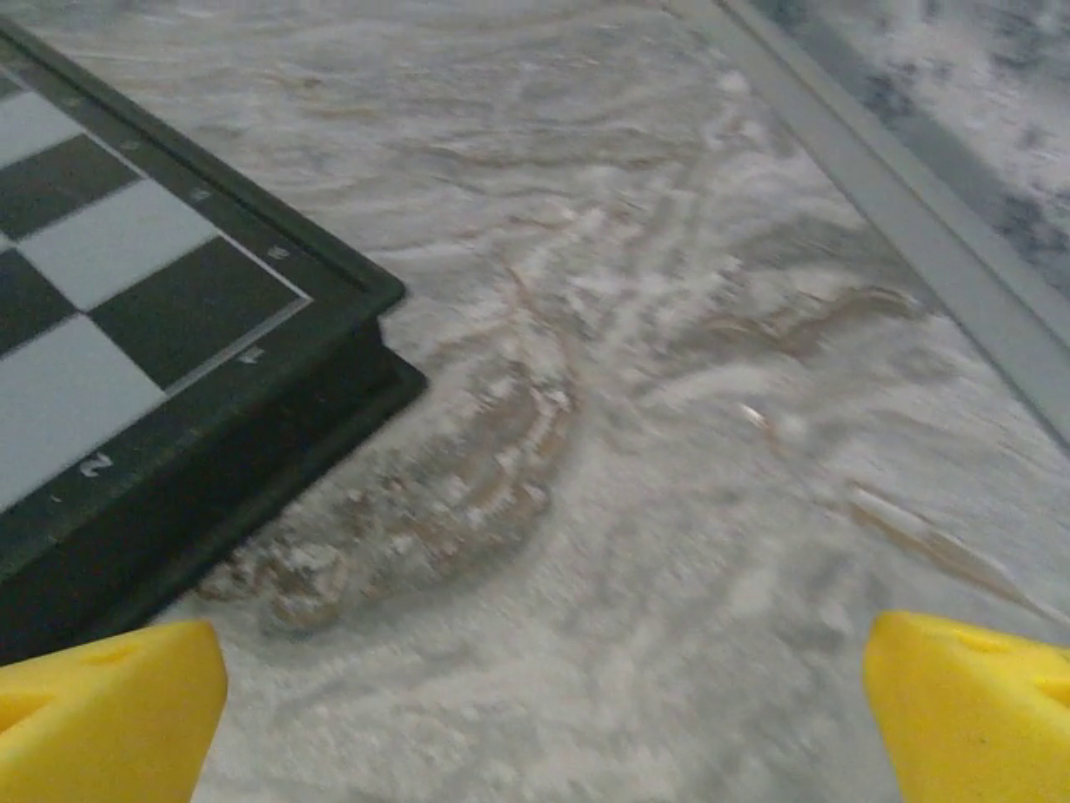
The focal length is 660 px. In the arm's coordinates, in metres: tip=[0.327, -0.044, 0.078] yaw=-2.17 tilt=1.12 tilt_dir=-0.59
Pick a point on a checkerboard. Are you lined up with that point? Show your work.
Checkerboard: at (176, 305)
Going straight down, the gripper lands at: (549, 742)
Error right in the image ≈ -0.092 m
Error up in the image ≈ 0.092 m
Image right, in the arm's axes = (cos(yaw), sin(yaw)) = (cos(-2.17), sin(-2.17)) = (-0.564, -0.826)
Image up, in the arm's axes = (-sin(yaw), cos(yaw)) = (0.826, -0.564)
Move = error right × image right + error up × image up = -0.092 × (-0.564, -0.826) + 0.092 × (0.826, -0.564) = (0.128, 0.024) m
Goal = tip + move = (0.327, -0.044) + (0.128, 0.024) = (0.455, -0.020) m
Length of the move = √(0.128² + 0.024²) = 0.130 m
Lined up (within 0.02 m)? 0.130 ≥ 0.02, so no
